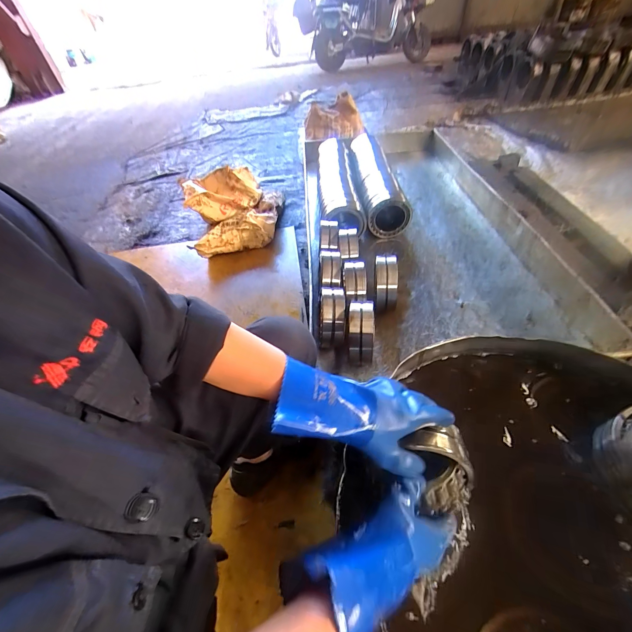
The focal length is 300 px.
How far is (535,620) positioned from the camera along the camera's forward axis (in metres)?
0.347

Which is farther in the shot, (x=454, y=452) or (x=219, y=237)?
(x=219, y=237)

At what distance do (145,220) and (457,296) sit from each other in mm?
1598

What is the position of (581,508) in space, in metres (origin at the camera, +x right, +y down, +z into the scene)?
(0.365, 0.265, 0.413)

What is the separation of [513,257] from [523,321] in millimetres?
259

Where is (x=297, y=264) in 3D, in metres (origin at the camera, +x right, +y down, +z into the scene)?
(-0.083, -0.223, 1.304)

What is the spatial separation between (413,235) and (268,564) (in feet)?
3.680

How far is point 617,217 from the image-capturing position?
4.298ft

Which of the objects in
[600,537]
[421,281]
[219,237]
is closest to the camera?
[600,537]

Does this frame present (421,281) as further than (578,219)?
No

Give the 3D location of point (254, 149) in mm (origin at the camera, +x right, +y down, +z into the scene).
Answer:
(-454, -1223, 2200)

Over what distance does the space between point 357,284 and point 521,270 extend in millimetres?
535

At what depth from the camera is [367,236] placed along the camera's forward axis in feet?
3.835

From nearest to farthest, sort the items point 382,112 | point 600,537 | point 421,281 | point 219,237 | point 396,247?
point 600,537
point 421,281
point 396,247
point 219,237
point 382,112

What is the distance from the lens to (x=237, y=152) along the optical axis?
220.1 centimetres

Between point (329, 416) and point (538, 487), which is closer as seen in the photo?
point (329, 416)

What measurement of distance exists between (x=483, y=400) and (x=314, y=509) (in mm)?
457

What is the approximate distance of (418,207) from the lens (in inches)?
52.99

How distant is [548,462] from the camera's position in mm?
452

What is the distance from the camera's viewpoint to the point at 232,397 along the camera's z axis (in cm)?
41.4

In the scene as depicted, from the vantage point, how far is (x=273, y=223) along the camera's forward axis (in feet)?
4.506

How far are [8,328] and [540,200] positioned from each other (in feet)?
5.420

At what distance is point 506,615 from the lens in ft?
1.156
